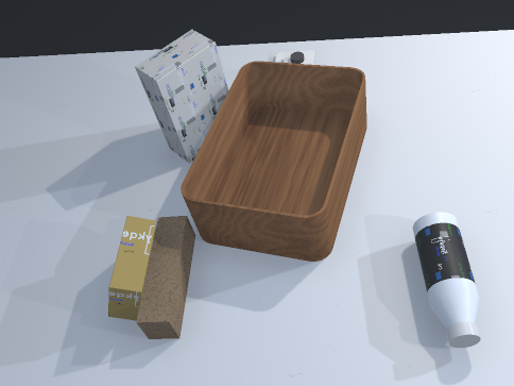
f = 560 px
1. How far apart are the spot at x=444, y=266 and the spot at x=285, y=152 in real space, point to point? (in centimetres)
28.6cm
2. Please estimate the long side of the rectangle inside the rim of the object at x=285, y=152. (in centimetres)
24.2cm
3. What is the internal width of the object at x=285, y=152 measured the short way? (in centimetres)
16.6cm
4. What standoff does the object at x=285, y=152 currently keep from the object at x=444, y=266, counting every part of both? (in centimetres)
8.8cm
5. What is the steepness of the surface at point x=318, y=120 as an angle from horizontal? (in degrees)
0 deg
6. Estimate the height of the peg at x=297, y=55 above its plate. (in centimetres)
0.8cm
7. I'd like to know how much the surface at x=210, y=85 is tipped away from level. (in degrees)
90 deg
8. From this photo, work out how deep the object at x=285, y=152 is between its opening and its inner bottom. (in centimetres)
8.3cm
